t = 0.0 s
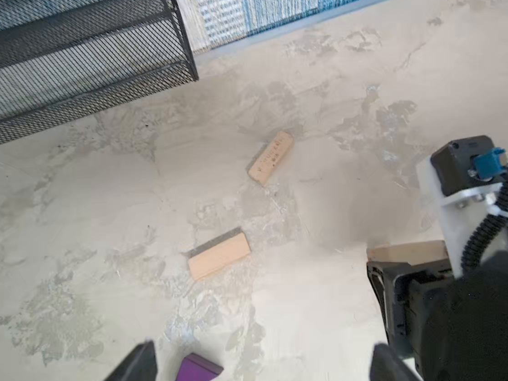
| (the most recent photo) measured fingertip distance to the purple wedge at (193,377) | 28 centimetres. |
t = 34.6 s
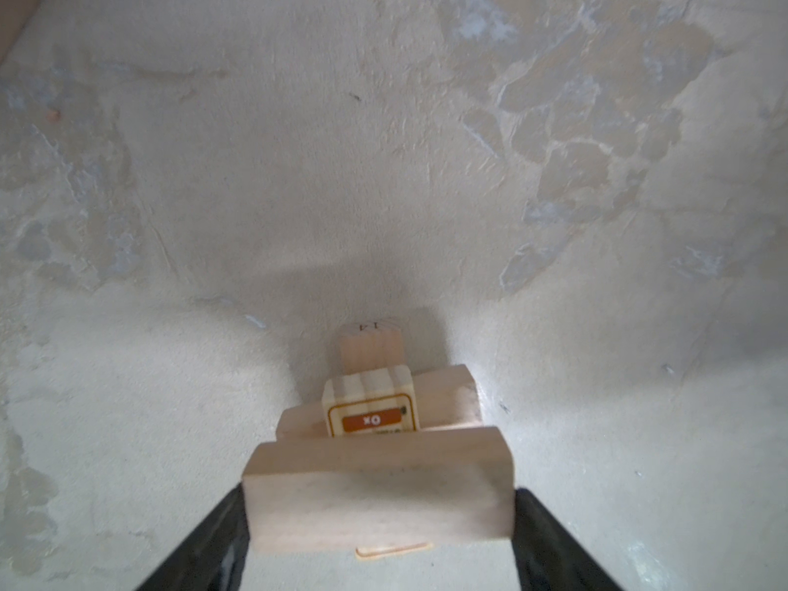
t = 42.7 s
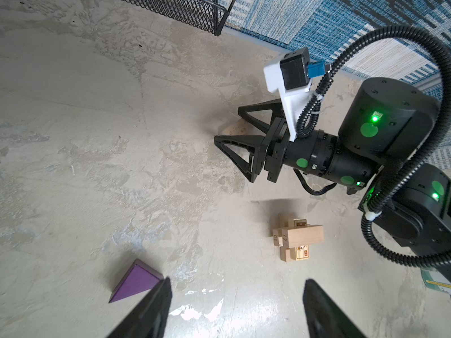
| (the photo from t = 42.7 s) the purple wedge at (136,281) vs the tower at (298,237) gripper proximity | The purple wedge. |
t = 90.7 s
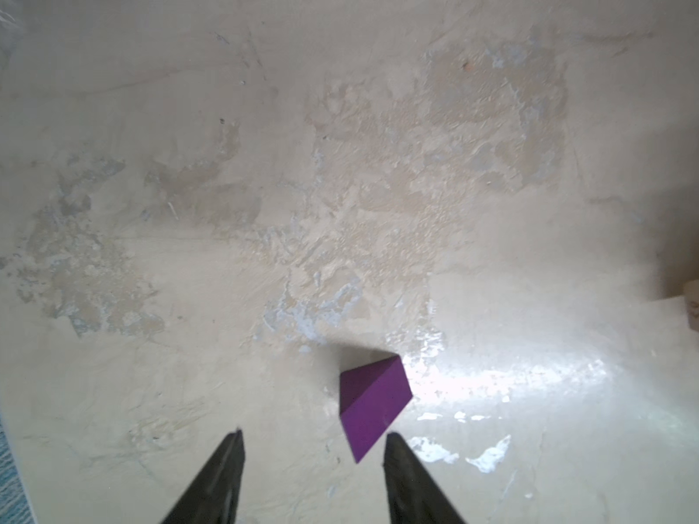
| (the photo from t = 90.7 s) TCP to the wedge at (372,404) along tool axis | 5 centimetres. |
